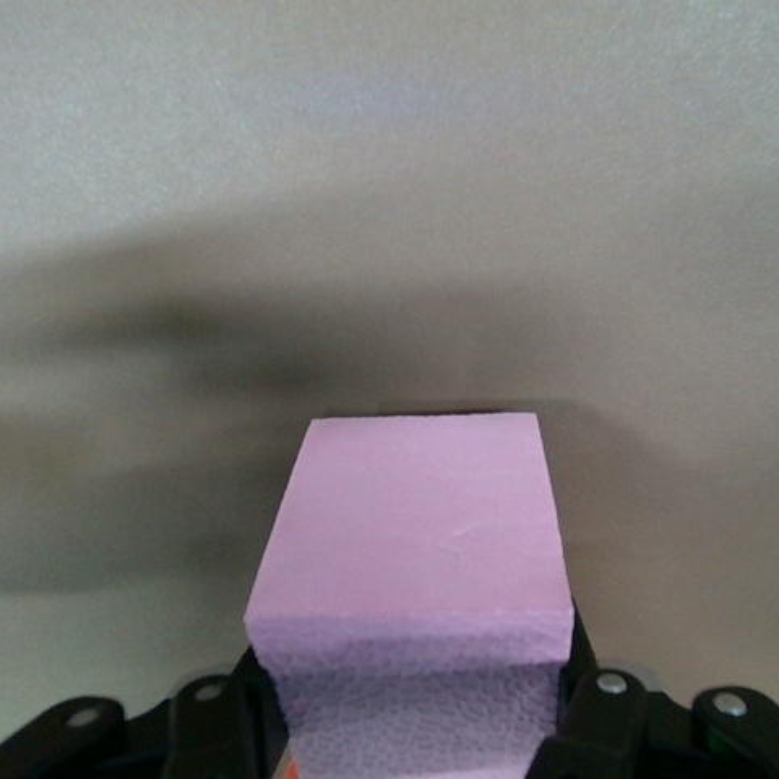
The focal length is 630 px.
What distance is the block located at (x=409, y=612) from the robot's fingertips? 5.8 centimeters
